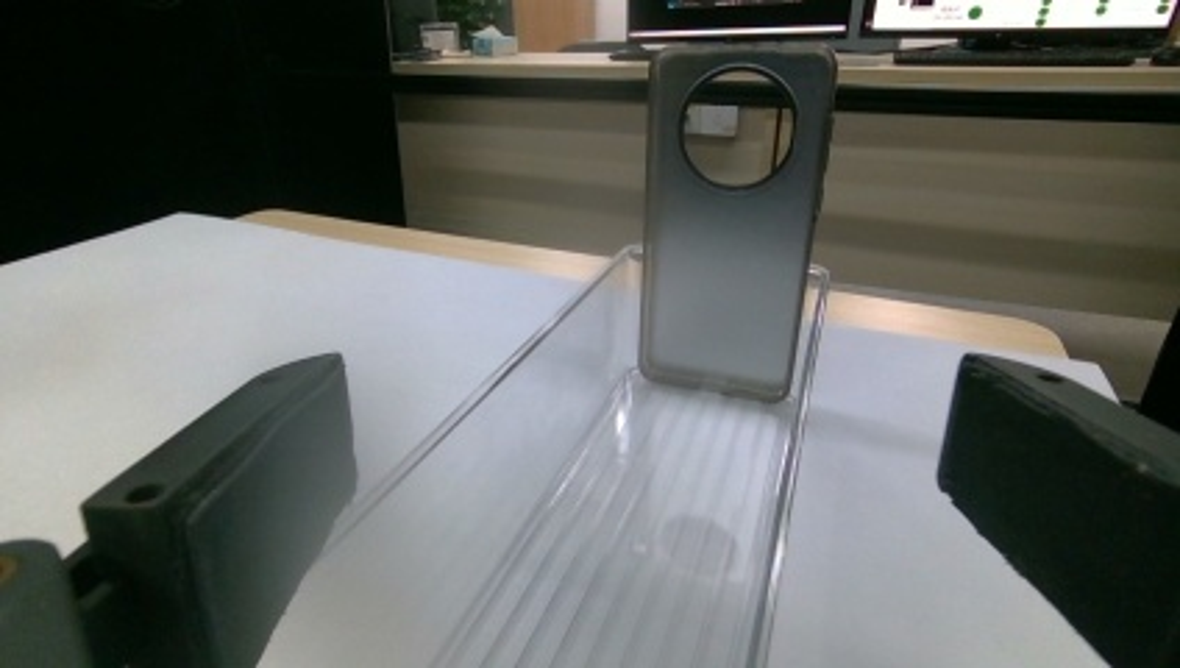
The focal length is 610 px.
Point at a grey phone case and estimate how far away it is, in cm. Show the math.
Location: (727, 235)
Edges: (714, 389), (745, 48)
Size in the image = √((745 − 714)² + (389 − 48)²) = 342 px
Real size ≈ 16.3 cm
Distance = focal length × real size / size in the image = 610 × 16.3 / 342 = 29.1 cm
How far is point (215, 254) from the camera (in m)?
0.527
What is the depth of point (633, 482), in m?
0.259
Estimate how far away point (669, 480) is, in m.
0.261
